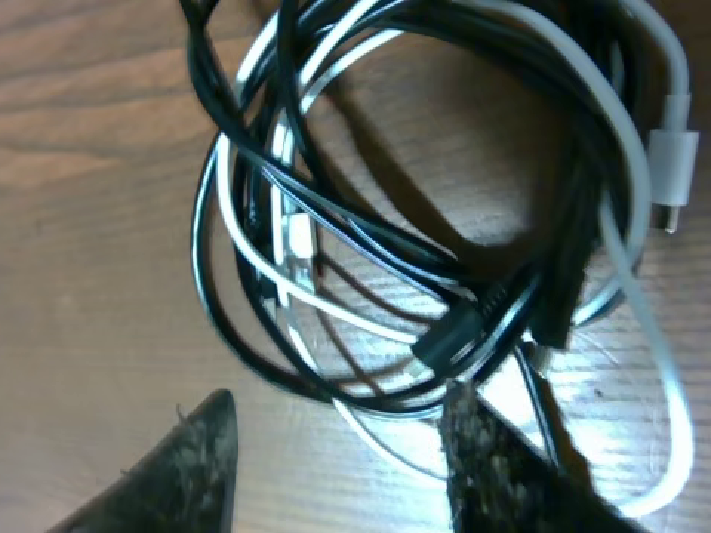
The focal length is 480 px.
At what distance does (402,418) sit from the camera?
16.2 cm

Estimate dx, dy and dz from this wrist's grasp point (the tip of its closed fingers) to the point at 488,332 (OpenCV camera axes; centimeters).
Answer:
(3.9, -1.8, 2.8)

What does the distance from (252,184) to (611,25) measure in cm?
10.1

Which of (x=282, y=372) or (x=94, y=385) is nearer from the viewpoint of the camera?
(x=282, y=372)

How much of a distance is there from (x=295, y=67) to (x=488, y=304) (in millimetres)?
80

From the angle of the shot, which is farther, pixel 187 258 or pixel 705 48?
pixel 187 258

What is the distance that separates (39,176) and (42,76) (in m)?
0.042

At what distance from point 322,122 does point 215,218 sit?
0.177 ft

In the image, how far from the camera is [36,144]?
0.631 feet

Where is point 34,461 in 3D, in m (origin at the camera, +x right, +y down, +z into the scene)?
(-0.184, 0.112, 0.264)

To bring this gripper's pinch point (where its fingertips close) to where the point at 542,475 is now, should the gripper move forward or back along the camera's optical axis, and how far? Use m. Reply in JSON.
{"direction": "back", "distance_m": 0.031}

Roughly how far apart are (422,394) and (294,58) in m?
0.108

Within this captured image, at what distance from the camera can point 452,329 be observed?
0.411 feet

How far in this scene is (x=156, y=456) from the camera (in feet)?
0.224

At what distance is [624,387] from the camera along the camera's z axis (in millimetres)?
138

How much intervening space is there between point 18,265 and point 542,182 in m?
0.229

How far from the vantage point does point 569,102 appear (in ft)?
0.354

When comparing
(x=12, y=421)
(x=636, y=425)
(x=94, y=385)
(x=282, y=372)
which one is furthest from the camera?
(x=12, y=421)

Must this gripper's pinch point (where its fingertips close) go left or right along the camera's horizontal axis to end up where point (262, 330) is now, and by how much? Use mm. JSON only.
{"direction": "left", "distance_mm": 29}

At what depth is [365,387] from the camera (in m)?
0.169

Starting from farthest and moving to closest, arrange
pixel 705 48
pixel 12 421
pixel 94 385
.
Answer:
pixel 12 421, pixel 94 385, pixel 705 48

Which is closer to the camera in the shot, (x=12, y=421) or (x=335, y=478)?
(x=335, y=478)

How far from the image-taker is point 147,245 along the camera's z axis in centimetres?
18.6

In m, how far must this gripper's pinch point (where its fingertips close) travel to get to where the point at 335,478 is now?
0.103

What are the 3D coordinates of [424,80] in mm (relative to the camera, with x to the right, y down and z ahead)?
(19, -51, 133)

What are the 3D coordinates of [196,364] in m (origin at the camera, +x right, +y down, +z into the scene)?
(-0.066, 0.041, 0.195)

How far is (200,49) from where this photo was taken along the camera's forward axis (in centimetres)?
12.0
